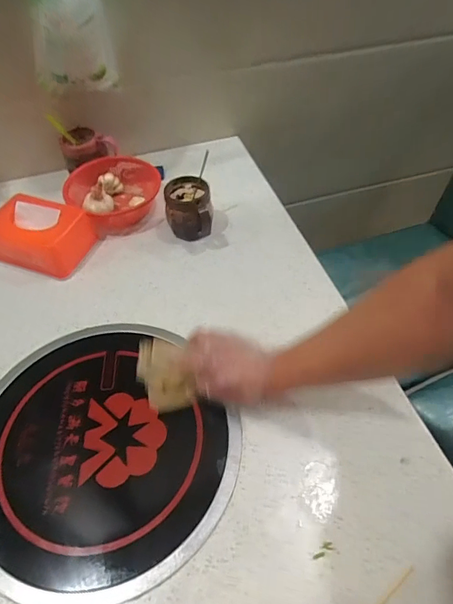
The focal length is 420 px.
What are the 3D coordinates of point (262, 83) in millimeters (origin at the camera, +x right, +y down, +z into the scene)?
(81, -485, 924)

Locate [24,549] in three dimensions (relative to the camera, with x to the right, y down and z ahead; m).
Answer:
(-0.228, 0.278, 0.468)

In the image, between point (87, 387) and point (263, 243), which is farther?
point (263, 243)

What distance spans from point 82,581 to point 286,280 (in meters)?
0.494

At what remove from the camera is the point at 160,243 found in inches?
29.66

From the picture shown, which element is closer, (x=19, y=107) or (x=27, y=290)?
(x=27, y=290)

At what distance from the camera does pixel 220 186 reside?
835mm

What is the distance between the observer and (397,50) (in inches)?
39.47

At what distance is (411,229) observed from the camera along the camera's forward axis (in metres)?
1.281

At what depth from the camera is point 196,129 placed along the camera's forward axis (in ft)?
3.594

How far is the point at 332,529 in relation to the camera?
469 mm

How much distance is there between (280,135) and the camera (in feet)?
3.999

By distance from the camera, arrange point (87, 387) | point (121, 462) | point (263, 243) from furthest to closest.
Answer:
1. point (263, 243)
2. point (87, 387)
3. point (121, 462)

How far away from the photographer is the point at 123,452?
20.63 inches

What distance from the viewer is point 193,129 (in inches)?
43.03

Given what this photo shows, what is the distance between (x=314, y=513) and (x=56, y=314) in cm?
46.5

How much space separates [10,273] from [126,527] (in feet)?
1.499

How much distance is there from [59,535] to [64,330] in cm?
28.6

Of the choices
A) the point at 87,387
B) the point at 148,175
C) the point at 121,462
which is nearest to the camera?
the point at 121,462

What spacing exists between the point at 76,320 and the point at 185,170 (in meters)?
0.503

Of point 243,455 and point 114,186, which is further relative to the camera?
point 114,186

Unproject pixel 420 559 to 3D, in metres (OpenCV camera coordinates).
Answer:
(0.208, 0.277, 0.447)

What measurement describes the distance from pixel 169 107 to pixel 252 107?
206 millimetres
